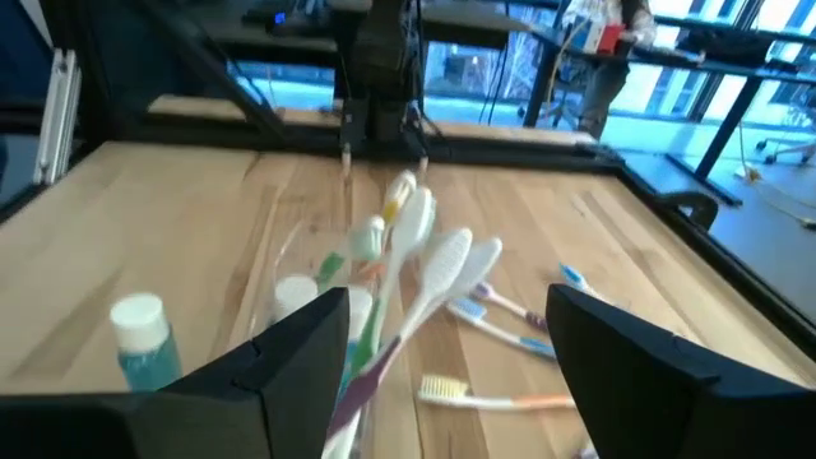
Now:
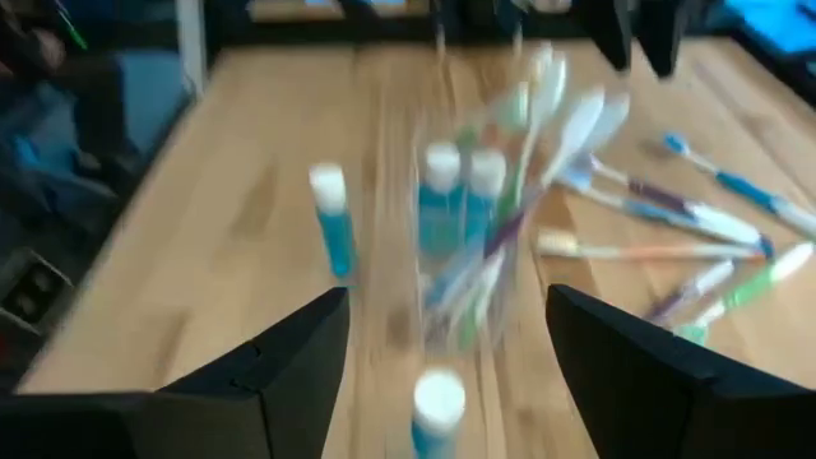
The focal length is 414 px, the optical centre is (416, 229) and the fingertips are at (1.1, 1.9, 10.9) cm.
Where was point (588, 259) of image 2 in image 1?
[478, 410]
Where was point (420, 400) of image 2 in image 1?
out of view
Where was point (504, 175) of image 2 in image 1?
[366, 317]
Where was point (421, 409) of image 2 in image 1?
out of view
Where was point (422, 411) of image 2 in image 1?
out of view
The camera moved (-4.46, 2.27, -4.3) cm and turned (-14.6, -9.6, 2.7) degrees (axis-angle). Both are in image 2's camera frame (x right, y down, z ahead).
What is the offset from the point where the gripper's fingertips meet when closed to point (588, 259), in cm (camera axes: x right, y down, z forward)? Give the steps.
Same point in image 1: (478, 410)
Lens distortion: small
With the camera's turn undone = (478, 410) rotated by (14.6, 9.6, -2.7) degrees = (550, 295)
Shift in x = 550 − 588 = -38 px
Pixels from centre = 550 − 416 = 134 px
Depth = (focal length × move right − pixels from centre × move ahead) / shift = (414 × (-4.46) − 134 × (-4.3)) / (-38) = (-1846.44 − (-576.2)) / (-38) = -1270.24 / (-38) = 33.4 cm
Right of the camera = (x − centre x) × depth / focal length = (588 − 416) × 33.4 / 414 = 13.9 cm
Down from the camera = (y − centre y) × depth / focal length = (259 − 229) × 33.4 / 414 = 2.4 cm
From the fingertips = (right, down, depth) − fingertips = (13.9, 2.4, 33.4) − (1.1, 1.9, 10.9) = (12.8, 0.5, 22.5) cm
Between the fingers? no
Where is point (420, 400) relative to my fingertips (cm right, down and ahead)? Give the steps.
Same point in image 1: out of view, so can't triangulate
Estimated depth ≈ 17.3 cm
Right of the camera = (x − centre x) × depth / focal length = (420 − 416) × 17.3 / 414 = 0.2 cm
Down from the camera = (y − centre y) × depth / focal length = (400 − 229) × 17.3 / 414 = 7.1 cm
From the fingertips = (right, down, depth) − fingertips = (0.2, 7.1, 17.3) − (1.1, 1.9, 10.9) = (-0.9, 5.2, 6.4) cm
Between the fingers? no
